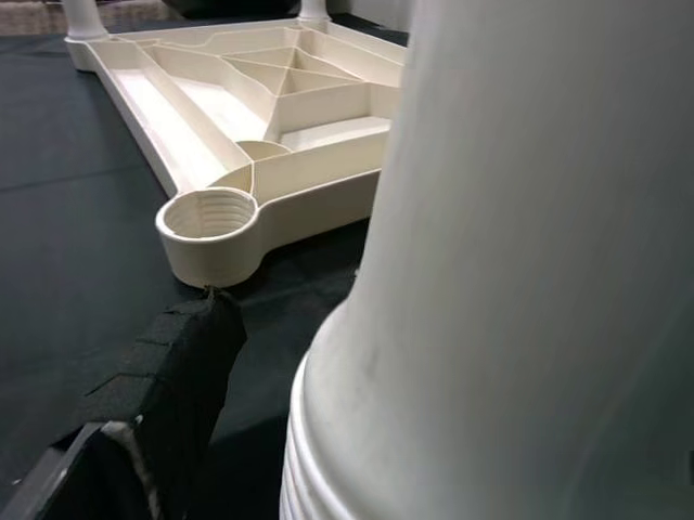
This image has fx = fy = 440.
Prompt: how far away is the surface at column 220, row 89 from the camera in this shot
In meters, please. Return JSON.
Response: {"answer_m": 0.476}

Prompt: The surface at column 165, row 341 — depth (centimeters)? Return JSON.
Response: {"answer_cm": 7.5}

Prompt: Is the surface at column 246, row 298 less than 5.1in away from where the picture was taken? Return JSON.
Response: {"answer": false}

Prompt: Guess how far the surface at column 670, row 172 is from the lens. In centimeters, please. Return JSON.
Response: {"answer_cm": 10.4}

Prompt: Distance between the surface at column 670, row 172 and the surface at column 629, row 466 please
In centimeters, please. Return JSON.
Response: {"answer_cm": 7.4}

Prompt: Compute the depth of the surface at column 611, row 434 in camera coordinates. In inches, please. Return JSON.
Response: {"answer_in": 2.8}

